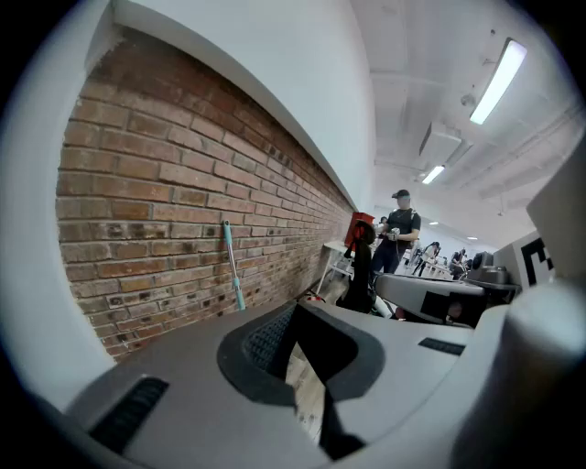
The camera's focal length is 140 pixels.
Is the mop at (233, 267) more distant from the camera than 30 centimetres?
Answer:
Yes.
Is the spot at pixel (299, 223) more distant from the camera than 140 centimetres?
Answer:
No.
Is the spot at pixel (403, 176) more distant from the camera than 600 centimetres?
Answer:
No.
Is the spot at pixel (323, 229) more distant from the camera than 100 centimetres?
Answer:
Yes.
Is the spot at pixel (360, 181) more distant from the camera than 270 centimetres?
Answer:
No.
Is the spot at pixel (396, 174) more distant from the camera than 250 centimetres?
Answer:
Yes.
